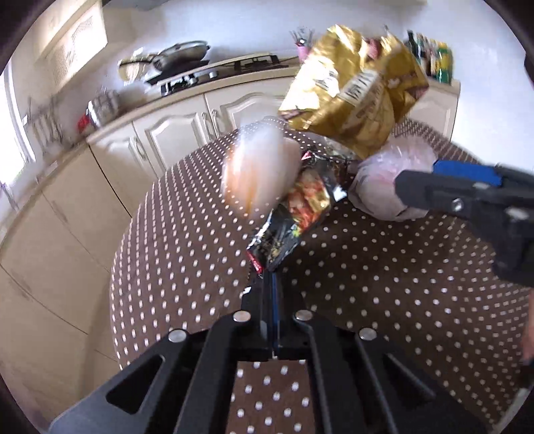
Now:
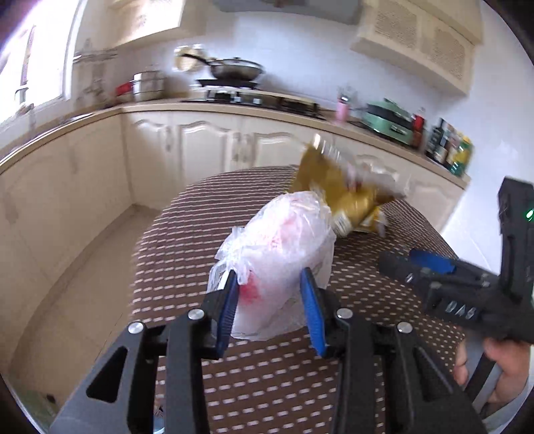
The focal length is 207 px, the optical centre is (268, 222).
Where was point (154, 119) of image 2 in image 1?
[120, 136]
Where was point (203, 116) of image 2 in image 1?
[164, 111]
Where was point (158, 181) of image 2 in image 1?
hidden
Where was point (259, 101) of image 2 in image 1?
[215, 74]
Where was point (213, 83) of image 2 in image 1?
[163, 77]
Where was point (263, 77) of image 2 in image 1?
[211, 52]
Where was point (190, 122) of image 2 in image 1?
[154, 122]
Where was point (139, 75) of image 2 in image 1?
[91, 104]
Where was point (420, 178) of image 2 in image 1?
hidden
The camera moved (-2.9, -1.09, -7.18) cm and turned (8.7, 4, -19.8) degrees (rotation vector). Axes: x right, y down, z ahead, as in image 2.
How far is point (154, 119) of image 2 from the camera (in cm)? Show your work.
In image 1: (120, 136)
Lens distortion: too large to triangulate
Depth: about 90.0 cm
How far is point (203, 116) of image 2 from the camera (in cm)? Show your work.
In image 1: (164, 111)
Lens distortion: too large to triangulate
Depth: about 85.8 cm
